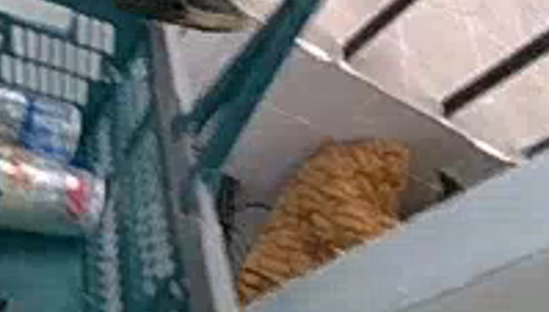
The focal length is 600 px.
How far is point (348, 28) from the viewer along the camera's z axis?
1.262 metres

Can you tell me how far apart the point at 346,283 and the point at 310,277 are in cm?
3.0

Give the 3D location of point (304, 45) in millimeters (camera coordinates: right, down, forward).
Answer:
(55, -210, 1135)

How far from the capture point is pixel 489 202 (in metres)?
0.258

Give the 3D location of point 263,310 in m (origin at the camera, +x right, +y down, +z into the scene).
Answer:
(-0.007, 0.089, 0.354)

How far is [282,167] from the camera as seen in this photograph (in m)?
1.427

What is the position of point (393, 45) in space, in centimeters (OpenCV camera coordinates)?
(25.8, -24.5, 134.0)

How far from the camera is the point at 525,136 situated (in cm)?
150.2

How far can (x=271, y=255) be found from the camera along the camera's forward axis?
116.1cm

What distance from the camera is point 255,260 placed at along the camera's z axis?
3.844ft

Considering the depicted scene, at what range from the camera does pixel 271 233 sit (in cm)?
119.3

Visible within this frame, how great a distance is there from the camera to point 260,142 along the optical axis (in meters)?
1.354

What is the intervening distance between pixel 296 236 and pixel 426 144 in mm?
382

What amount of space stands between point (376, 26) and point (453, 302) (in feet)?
3.152

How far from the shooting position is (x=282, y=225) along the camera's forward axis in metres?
1.192
